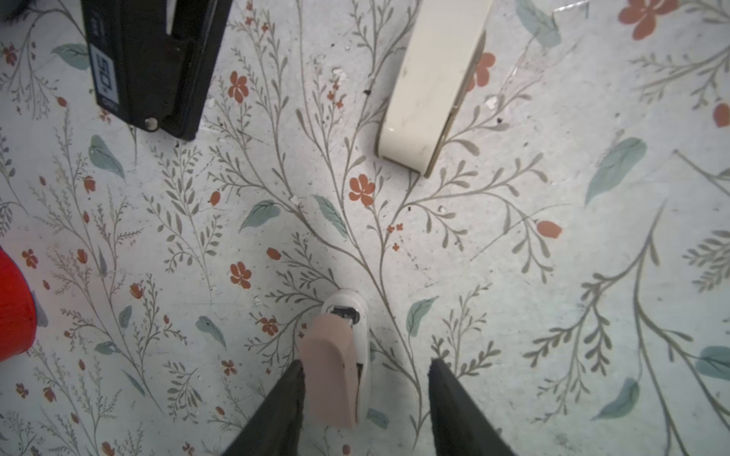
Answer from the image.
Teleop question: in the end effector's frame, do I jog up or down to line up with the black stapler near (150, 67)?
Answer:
up
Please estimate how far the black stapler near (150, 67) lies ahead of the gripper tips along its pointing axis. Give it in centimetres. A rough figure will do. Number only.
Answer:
8
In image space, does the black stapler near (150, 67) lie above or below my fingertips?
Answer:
above
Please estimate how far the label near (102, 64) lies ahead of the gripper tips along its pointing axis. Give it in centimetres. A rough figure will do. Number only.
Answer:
8
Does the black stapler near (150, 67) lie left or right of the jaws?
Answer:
left
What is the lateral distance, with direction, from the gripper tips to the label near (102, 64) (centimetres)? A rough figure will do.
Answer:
12 left
